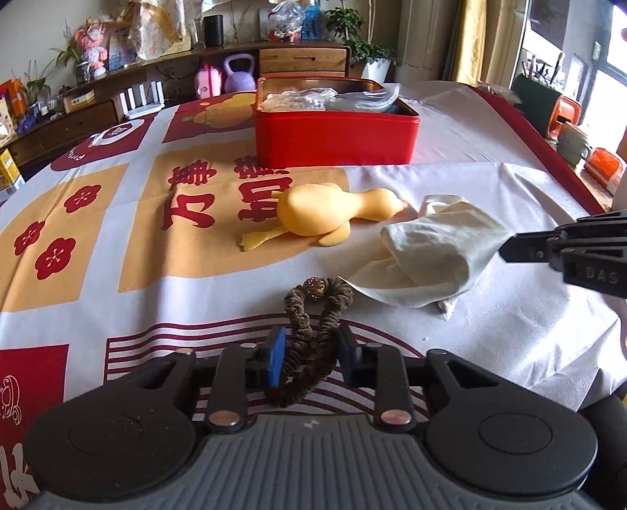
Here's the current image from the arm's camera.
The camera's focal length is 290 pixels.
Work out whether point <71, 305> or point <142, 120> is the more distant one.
point <142, 120>

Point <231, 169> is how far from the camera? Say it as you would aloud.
thirty centimetres

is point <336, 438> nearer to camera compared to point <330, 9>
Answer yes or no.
yes

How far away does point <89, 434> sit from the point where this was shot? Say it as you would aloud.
four centimetres

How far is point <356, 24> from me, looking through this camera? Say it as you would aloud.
one hundred thirty-three centimetres

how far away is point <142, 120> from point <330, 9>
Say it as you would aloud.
one hundred sixty-five centimetres

